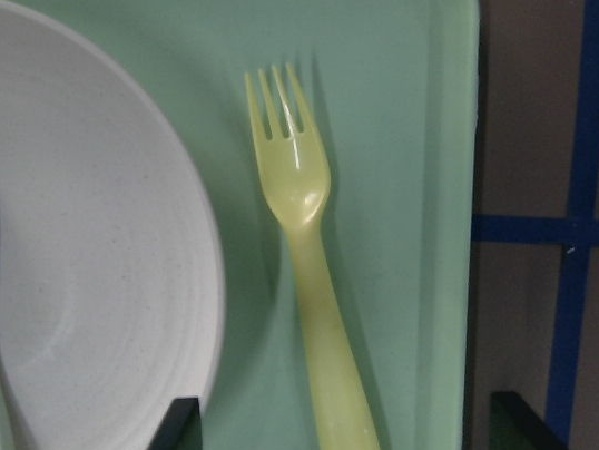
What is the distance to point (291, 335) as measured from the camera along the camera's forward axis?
0.628 ft

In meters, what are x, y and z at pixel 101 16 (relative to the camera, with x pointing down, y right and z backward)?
(-0.076, -0.072, -0.187)

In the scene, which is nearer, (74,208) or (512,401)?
(512,401)

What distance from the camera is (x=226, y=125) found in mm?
187

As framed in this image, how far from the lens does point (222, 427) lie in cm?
19.5

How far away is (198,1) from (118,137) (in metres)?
0.06

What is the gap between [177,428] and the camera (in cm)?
12.9

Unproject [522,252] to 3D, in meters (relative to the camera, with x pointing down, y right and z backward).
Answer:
(0.010, 0.080, -0.185)

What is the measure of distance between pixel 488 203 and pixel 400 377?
0.07 metres

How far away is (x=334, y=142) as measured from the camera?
0.19 metres

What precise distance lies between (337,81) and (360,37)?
0.02 m

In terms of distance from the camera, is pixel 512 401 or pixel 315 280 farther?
pixel 315 280

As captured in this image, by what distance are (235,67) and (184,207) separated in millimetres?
54

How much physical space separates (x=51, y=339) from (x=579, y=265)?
194mm

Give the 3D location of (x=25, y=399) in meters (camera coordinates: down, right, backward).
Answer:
(0.065, -0.102, -0.192)

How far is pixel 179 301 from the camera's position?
0.605ft

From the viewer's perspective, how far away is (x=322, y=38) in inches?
7.22

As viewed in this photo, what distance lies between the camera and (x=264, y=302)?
0.627 feet

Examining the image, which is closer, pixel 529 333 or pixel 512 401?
pixel 512 401

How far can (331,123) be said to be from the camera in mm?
185

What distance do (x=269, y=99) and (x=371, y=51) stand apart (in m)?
0.04
